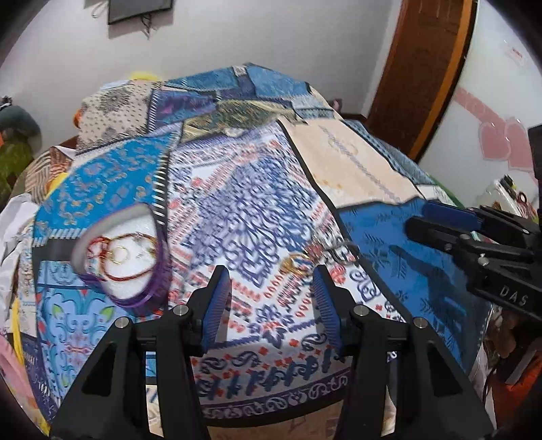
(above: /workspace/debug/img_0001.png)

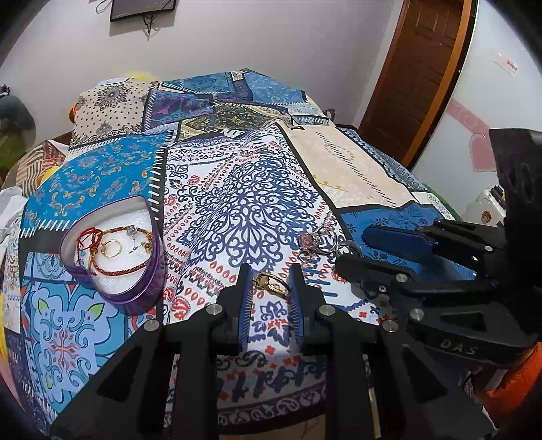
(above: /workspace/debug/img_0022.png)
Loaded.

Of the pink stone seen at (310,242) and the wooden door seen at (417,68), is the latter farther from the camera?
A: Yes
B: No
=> A
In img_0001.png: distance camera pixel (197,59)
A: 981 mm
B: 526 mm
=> A
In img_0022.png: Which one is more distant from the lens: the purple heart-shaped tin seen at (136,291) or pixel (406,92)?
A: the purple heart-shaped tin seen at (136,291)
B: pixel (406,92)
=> B
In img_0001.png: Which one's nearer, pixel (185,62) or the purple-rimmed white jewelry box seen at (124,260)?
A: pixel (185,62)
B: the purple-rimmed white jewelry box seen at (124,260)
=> B
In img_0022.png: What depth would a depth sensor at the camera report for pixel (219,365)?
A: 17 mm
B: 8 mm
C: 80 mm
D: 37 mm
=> C
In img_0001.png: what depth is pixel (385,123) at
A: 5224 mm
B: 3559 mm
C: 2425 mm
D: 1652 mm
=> D
